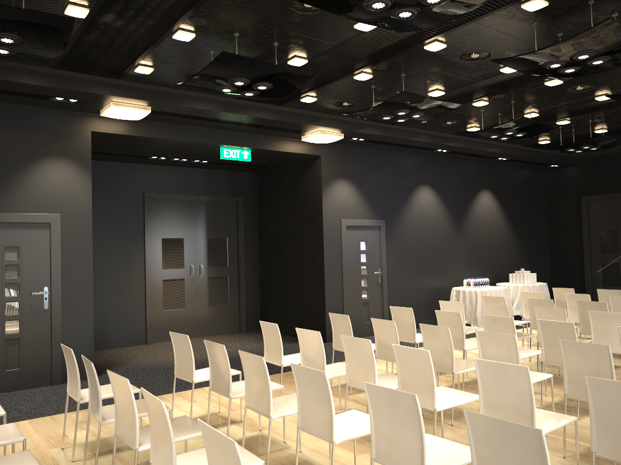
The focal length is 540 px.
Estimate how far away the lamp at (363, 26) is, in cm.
493.8
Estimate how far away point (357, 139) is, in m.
9.344
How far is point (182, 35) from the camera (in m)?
5.030
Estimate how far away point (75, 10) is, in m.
4.470
